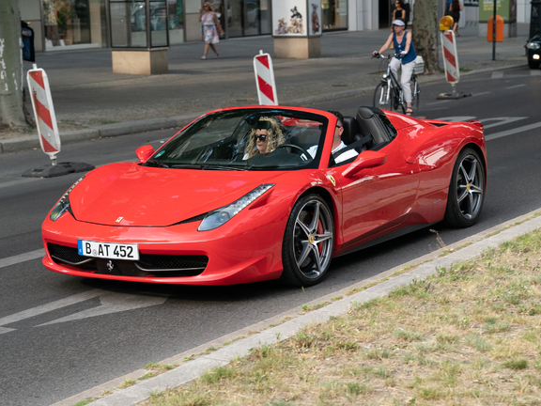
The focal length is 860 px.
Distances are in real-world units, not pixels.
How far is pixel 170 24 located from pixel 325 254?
3167cm

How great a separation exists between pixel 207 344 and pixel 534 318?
1706 millimetres

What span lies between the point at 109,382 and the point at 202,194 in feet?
5.75

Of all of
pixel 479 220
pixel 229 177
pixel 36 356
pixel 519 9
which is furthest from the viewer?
pixel 519 9

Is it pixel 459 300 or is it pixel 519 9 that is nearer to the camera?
pixel 459 300

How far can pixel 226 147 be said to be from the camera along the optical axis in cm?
635

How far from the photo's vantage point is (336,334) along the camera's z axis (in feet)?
14.1

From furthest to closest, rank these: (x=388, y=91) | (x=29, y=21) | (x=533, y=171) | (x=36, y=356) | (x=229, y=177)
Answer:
(x=29, y=21) → (x=388, y=91) → (x=533, y=171) → (x=229, y=177) → (x=36, y=356)

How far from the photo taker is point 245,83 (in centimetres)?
2126

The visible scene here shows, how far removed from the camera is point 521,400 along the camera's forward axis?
3.37m

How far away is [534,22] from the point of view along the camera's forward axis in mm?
31892

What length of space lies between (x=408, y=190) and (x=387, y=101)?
923cm

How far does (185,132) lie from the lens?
265 inches

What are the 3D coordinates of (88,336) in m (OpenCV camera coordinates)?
(-1.03, 0.76, 4.87)

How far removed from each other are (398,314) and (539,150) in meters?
7.62

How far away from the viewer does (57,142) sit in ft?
36.5

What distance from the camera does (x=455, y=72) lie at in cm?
1922

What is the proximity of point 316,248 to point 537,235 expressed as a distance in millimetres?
1684

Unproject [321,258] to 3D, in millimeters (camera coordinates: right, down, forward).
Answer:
(347, 379, 5849)

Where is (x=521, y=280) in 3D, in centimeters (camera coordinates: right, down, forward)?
(149, 46, 510)

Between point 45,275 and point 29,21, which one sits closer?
point 45,275

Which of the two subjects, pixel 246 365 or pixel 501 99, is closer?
pixel 246 365

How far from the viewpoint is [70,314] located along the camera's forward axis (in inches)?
209
